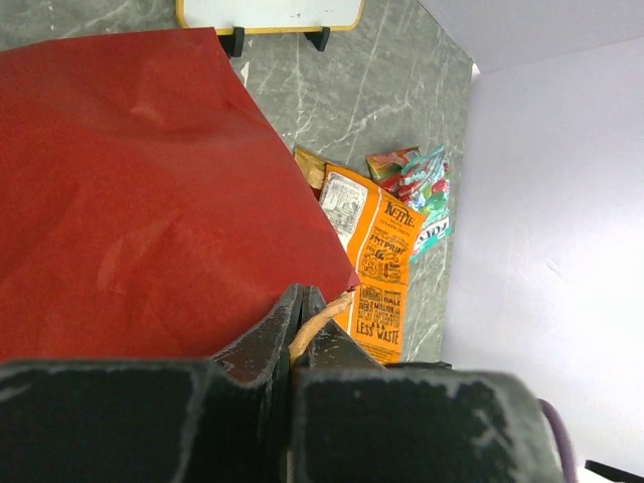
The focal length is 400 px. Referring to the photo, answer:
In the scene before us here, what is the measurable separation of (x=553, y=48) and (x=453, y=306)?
0.60m

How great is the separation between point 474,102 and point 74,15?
0.87 metres

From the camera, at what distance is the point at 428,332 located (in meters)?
0.85

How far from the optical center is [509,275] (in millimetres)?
862

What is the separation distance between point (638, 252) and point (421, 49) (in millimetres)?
550

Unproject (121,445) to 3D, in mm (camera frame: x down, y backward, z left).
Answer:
(16, -31, 16)

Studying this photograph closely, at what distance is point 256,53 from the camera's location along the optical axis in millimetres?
489

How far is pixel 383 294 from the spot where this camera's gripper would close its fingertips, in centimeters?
40.6

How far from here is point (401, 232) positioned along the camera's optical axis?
0.58 meters

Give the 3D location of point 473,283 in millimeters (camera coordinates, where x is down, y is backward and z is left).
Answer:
(91, -916, -356)

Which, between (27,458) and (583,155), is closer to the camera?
(27,458)

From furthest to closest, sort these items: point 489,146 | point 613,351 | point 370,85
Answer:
point 489,146 → point 613,351 → point 370,85

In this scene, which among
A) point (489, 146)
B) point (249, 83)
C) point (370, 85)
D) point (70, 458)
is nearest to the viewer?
point (70, 458)

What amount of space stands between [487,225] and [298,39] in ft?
1.99

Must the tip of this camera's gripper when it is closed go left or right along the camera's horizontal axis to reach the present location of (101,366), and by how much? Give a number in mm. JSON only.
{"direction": "left", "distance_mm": 21}

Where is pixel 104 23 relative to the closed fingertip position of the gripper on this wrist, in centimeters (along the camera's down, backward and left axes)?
(-22.7, -21.7, 20.6)

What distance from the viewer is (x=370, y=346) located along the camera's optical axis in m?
0.49

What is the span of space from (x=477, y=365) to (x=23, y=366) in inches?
38.54

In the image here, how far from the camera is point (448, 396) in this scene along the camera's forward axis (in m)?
0.03

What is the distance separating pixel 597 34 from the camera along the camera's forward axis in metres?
0.76

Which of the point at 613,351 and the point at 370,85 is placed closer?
the point at 370,85

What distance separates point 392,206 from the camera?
581mm

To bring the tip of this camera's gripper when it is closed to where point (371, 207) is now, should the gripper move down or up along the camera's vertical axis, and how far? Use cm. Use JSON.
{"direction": "up", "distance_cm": 7.1}

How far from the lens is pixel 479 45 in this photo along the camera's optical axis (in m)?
0.86

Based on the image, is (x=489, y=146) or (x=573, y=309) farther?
(x=489, y=146)

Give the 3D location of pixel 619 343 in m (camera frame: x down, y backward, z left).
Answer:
(0.182, -0.714, -0.547)

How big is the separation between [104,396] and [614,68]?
1.01 metres
